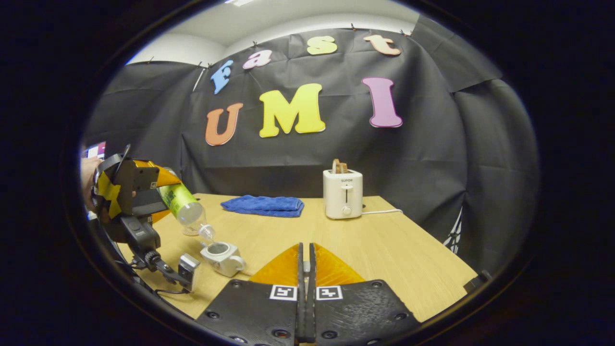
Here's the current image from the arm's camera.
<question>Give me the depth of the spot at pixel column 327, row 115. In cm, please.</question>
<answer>66.7 cm.</answer>
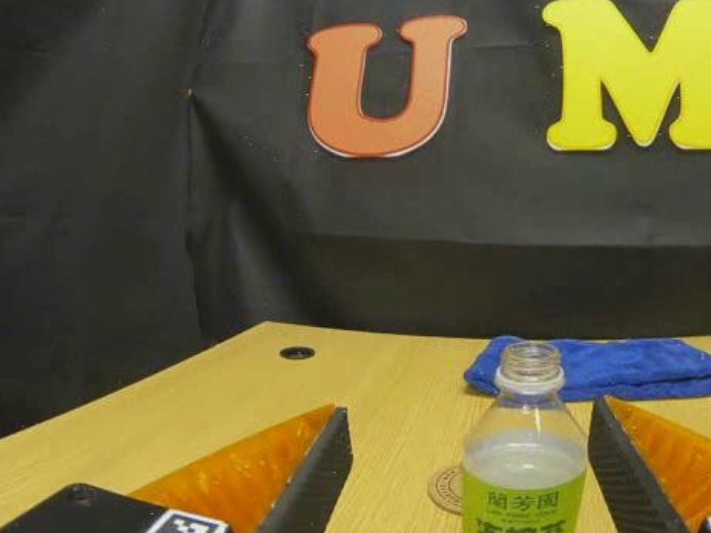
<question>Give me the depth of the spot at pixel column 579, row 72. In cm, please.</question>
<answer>59.4 cm.</answer>
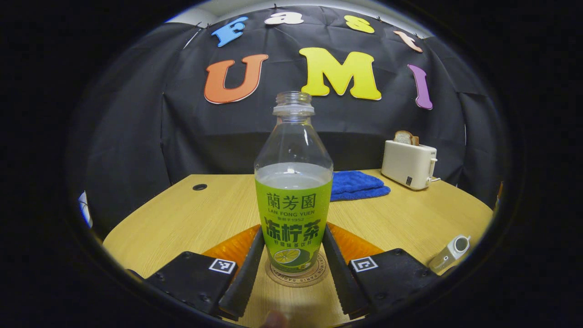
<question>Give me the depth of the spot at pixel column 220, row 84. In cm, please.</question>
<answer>43.6 cm.</answer>
